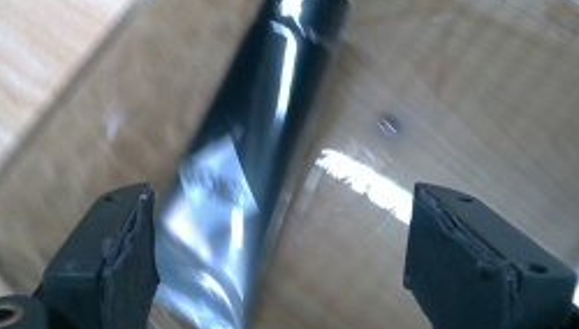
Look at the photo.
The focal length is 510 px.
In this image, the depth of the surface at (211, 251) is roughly 19.5 cm.
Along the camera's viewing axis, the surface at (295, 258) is 20.5 cm out.
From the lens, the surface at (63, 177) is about 19.9 cm away.
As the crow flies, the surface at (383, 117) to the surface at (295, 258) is 6.9 cm.
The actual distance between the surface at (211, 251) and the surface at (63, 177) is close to 6.9 cm.
